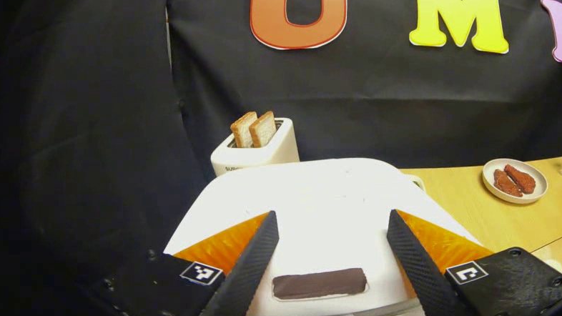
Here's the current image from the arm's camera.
[request] Which sits closer to the camera, the spot at (x=171, y=20) or the spot at (x=240, y=146), in this frame?
[reply] The spot at (x=240, y=146).
[request] Which one's further back, the spot at (x=238, y=129) or the spot at (x=234, y=43)?
[reply] The spot at (x=234, y=43).
[request] Give me the range from the camera to the spot at (x=473, y=146). In mm, please.
[reply] 549 millimeters.
[request] I want to know how far the spot at (x=189, y=64) is from the camera. In mm, please.
[reply] 654 millimeters.
